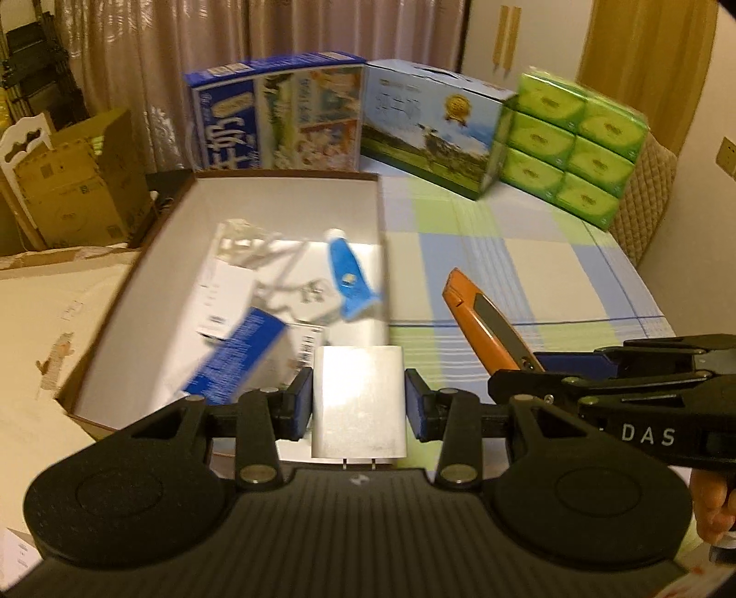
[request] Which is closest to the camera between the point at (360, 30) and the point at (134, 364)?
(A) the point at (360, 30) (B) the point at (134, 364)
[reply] B
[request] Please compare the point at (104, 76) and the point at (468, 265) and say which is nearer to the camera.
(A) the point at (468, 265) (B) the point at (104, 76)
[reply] A
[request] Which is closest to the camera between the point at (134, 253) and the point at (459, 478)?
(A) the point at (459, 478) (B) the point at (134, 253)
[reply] A
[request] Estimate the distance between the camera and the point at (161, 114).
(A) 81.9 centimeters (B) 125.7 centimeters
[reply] B
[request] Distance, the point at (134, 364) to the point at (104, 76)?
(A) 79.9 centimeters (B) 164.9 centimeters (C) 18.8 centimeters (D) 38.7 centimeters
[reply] B
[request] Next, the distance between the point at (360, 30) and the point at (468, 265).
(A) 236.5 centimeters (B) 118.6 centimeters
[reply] B
